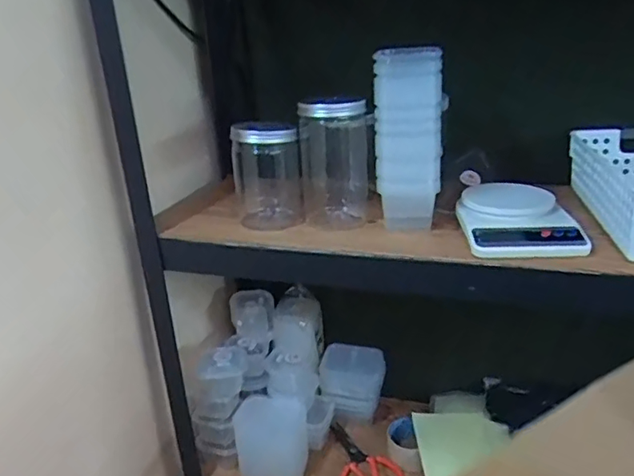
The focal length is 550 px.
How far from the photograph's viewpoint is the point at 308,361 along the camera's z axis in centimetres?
98.7

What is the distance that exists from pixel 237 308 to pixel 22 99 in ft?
1.631

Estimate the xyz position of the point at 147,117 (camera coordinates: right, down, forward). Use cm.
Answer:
(-27.8, -19.8, 89.9)

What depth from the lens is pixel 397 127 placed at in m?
0.661

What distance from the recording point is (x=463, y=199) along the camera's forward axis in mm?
726

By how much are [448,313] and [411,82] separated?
0.297 metres

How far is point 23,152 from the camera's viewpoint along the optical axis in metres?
0.725

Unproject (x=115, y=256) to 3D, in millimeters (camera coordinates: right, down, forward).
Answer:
(-294, 27, 800)

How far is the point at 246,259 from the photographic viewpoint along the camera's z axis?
2.374ft

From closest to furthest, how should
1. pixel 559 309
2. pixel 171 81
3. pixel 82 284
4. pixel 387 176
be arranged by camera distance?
pixel 559 309
pixel 387 176
pixel 82 284
pixel 171 81

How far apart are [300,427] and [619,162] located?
2.186 feet

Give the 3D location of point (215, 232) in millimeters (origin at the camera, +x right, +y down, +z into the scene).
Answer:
(-138, -7, 745)

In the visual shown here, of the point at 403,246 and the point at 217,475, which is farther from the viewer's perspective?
the point at 217,475

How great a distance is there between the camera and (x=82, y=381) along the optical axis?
2.583ft

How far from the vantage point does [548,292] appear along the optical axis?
61.5 centimetres

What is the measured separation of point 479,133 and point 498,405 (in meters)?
0.536

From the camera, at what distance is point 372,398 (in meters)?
1.010

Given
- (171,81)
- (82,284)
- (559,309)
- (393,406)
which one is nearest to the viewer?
(559,309)

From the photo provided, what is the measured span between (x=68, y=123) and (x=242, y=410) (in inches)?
21.33

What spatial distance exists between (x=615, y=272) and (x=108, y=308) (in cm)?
66.6

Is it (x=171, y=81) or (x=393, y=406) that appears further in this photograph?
(x=393, y=406)

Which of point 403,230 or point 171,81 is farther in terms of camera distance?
point 171,81

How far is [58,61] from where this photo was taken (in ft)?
2.279
